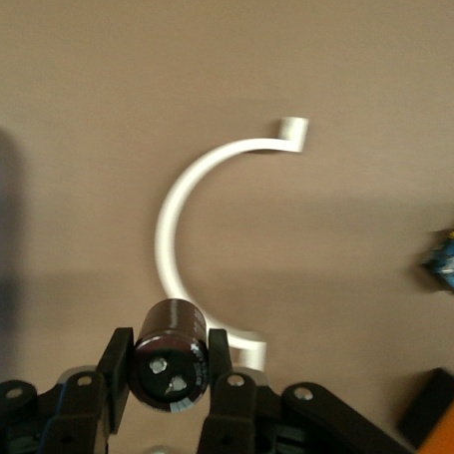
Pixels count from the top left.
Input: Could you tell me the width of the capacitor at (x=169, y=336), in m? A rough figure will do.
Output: 0.03 m
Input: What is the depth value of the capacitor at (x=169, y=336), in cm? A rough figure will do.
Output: 14 cm or so.
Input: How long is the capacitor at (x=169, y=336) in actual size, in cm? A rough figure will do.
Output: Somewhere around 5 cm.
